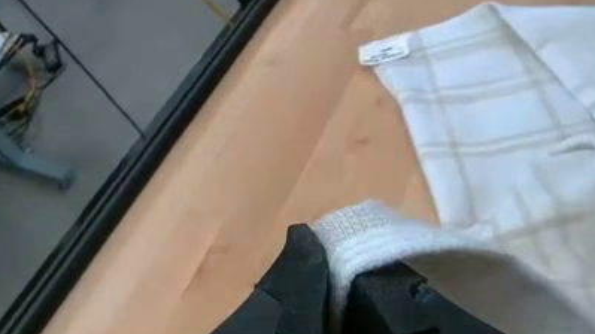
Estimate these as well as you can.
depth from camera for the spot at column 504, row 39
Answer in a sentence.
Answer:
The depth of the spot at column 504, row 39 is 0.465 m.
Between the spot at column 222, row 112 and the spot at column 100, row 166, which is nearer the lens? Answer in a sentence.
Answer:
Checking the spot at column 100, row 166 against the spot at column 222, row 112, the one with less depth is the spot at column 222, row 112.
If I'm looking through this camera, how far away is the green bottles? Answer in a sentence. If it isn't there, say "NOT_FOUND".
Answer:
NOT_FOUND
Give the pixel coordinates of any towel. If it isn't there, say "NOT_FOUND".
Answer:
column 370, row 228
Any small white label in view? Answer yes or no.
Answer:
Yes.
